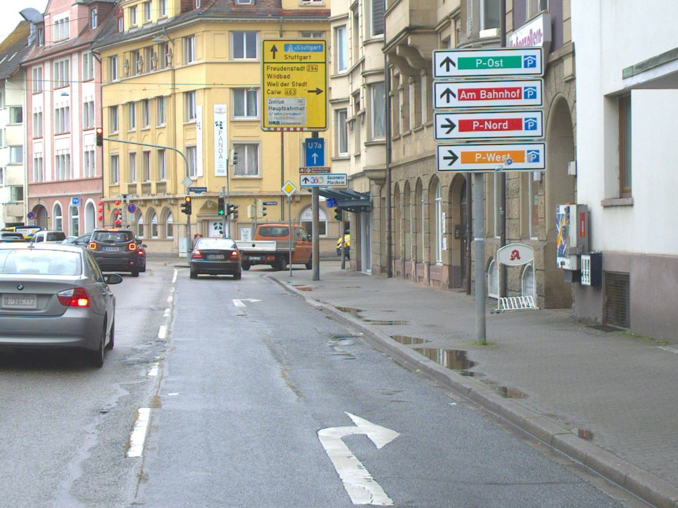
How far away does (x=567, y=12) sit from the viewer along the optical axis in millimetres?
26461

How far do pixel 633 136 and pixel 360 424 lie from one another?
38.8 feet

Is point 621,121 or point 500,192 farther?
point 500,192

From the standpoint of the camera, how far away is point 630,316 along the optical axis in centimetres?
2320

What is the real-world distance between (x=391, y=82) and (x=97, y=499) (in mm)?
41850

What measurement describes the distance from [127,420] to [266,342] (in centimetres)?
857

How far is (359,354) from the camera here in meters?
20.9

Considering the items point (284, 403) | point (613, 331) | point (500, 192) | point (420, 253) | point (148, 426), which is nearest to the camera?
point (148, 426)

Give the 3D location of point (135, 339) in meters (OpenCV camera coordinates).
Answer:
(-2.84, 1.18, 21.46)

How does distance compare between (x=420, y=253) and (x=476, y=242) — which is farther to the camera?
(x=420, y=253)

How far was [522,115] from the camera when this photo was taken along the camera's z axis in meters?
21.0

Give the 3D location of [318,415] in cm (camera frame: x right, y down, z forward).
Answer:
(-18, 139, 1341)

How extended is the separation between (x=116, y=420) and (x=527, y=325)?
12.0m

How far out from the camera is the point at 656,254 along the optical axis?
21261mm

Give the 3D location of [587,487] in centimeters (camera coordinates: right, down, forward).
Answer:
(163, 152, 1016)

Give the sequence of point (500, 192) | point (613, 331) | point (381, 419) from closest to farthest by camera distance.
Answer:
point (381, 419), point (613, 331), point (500, 192)

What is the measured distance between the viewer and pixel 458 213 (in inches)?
1497

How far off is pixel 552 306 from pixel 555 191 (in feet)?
6.74

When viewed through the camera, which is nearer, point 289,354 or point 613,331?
point 289,354

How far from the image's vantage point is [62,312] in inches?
645

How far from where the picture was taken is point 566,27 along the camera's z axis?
26433mm

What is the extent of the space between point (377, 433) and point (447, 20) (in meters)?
27.8

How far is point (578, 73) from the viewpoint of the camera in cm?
2568
